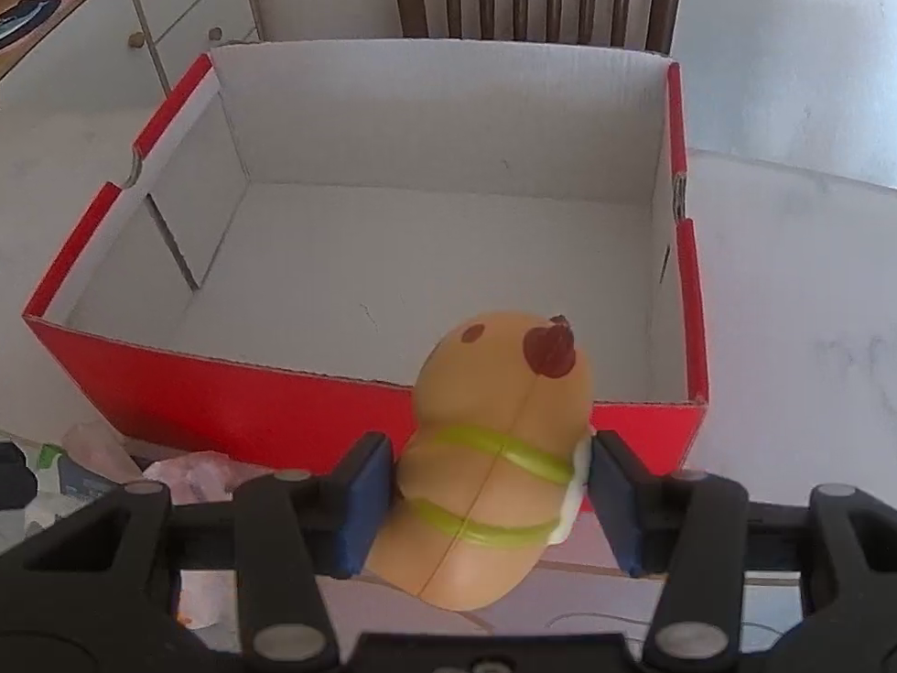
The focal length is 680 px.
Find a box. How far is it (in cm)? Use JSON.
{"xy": [317, 209], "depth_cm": 43.1}
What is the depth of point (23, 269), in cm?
41.1
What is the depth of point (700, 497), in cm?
8.9
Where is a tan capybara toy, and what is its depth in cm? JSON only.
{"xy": [490, 482], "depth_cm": 13.0}
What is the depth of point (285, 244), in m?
0.413
